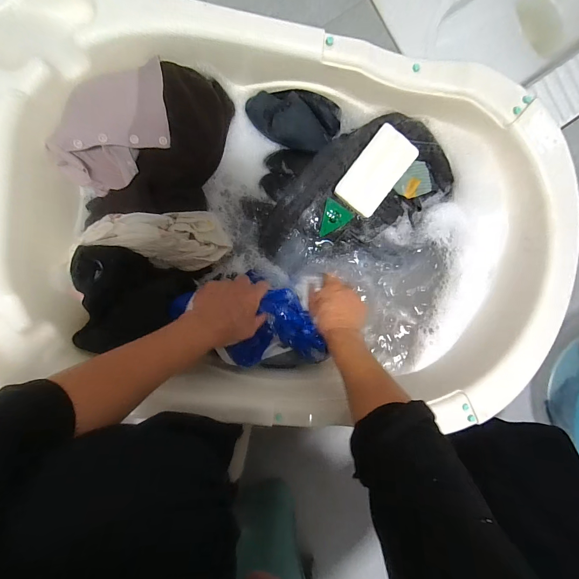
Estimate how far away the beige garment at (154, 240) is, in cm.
45.2
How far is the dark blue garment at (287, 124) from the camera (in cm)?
46.9
